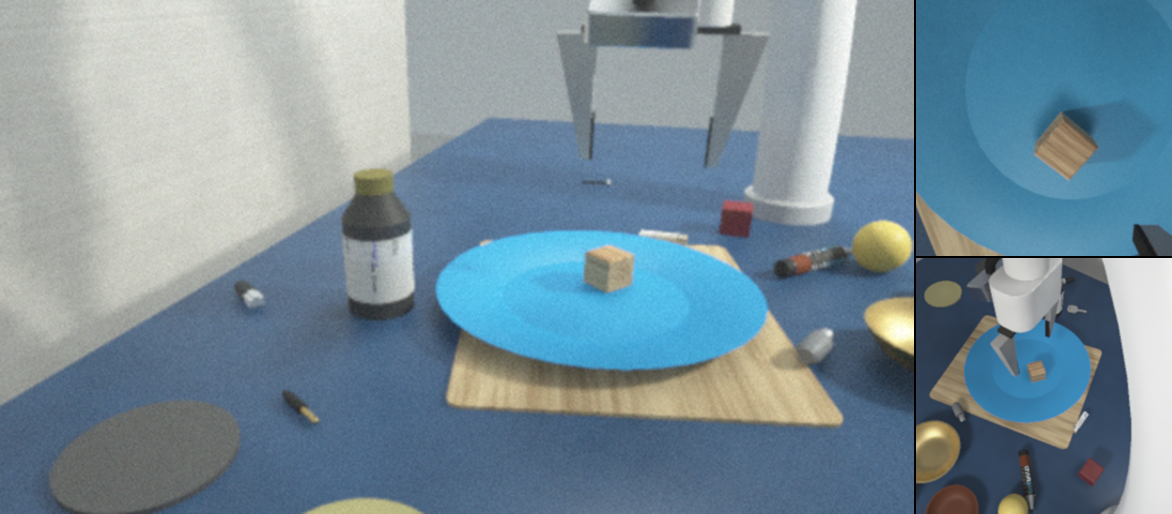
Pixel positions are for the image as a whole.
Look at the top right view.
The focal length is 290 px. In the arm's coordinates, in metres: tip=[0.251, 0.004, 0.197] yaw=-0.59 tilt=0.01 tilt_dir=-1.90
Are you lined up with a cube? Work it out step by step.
Cube: at (1065, 146)
Spot straight below the gripper: (1032, 153)
Offset right in the image ~ 0.021 m
Offset up in the image ~ 0.013 m
Image right, in the arm's axes = (cos(yaw), sin(yaw)) = (cos(-0.59), sin(-0.59)) = (0.831, -0.556)
Image up, in the arm's axes = (-sin(yaw), cos(yaw)) = (0.556, 0.831)
Move = offset right * image right + offset up * image up = 0.021 * (0.831, -0.556) + 0.013 * (0.556, 0.831) = (0.025, -0.001) m
Goal = tip + move = (0.251, 0.004) + (0.025, -0.001) = (0.276, 0.003) m
Length of the move = sqrt(0.025**2 + (-0.001)**2) = 0.025 m
Lined up (within 0.02 m)? 0.025 >= 0.02, so no
